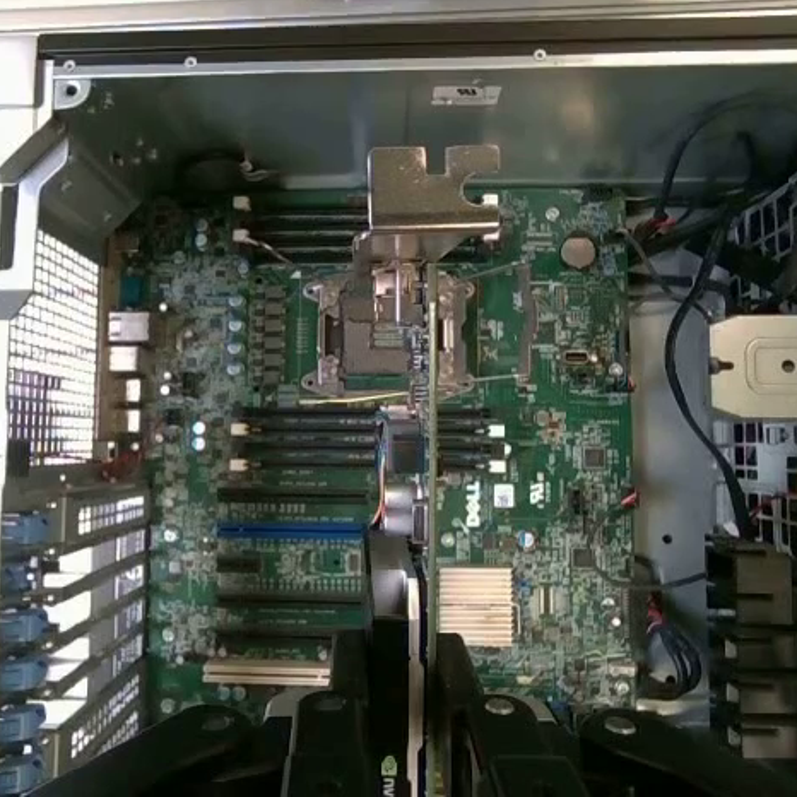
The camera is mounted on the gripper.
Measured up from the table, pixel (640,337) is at 0 millimetres.
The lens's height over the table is 409 millimetres.
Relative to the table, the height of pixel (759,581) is 81 millimetres.
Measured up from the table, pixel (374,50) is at 160 millimetres.
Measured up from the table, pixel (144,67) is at 162 millimetres.
